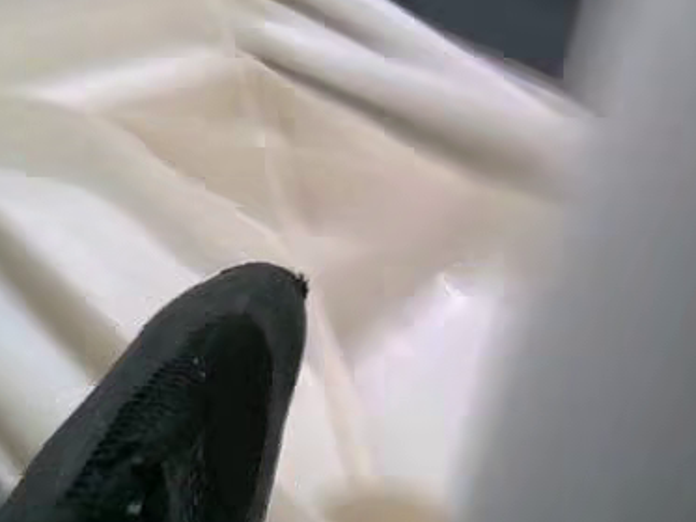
viewer distance to point [73, 207] ... 0.360 meters
point [321, 96] z distance from camera ... 0.424 meters
nearer the camera, point [174, 519] or point [528, 109] ... point [174, 519]
depth at point [84, 269] ... 0.320 meters
point [120, 185] depth (from camera) ... 0.364 meters
point [265, 161] depth ... 0.365 meters
